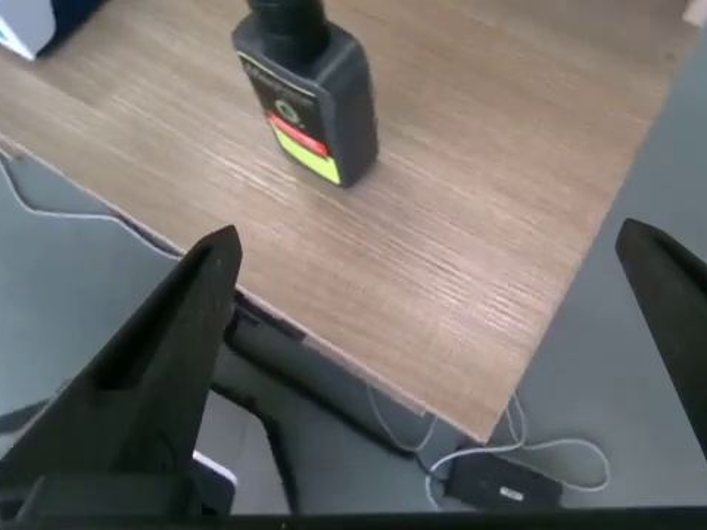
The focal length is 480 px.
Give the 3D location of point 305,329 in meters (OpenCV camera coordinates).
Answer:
(-0.028, 0.039, 0.294)

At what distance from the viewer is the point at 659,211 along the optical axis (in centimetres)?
103.3

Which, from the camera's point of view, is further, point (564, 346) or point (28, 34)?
point (564, 346)

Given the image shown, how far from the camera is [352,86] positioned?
0.767ft

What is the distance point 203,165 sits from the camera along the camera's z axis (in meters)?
0.336

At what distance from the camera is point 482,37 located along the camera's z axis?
0.357 meters

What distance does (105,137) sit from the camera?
350 mm

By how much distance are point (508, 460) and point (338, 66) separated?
0.853 meters

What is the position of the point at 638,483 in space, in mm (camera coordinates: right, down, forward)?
(553, 425, 891)

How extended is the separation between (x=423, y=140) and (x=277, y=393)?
2.519ft

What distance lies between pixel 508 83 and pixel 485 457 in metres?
0.739

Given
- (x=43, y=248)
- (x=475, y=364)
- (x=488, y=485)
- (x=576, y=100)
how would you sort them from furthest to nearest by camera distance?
(x=43, y=248) → (x=488, y=485) → (x=576, y=100) → (x=475, y=364)

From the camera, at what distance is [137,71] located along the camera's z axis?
0.368 m

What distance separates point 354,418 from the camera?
0.957m

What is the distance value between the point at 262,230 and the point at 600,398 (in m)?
0.887

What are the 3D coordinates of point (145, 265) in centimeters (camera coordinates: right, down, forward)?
(-45.8, 0.2, 109.8)

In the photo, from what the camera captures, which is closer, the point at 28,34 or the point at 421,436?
the point at 28,34

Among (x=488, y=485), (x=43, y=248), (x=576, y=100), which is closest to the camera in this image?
(x=576, y=100)

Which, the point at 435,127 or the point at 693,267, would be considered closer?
the point at 693,267

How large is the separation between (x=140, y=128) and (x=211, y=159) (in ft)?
0.196

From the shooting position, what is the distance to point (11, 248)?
1.149 metres

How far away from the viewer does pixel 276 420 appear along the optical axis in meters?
0.972

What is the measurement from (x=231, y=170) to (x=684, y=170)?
1.125m
